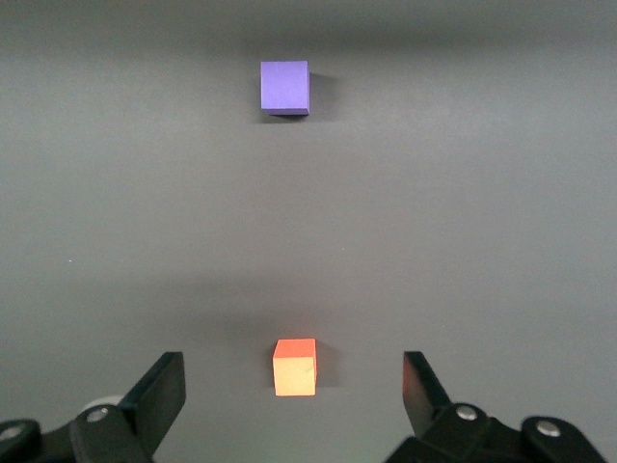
How far back from the lens is the orange block at <294, 361>? Tell me briefly. Answer: The orange block at <294, 361> sits about 0.553 m away.
Give an estimate of the distance between the orange block at <294, 361> and the purple block at <283, 77>. Tell me briefly. Answer: Best guess: 0.399 m.
What's the depth of the purple block at <283, 77> in this frame? Tell me briefly. Answer: Approximately 0.488 m.
How broad is the orange block at <294, 361>? Tell me briefly. Answer: Looks like 0.065 m.
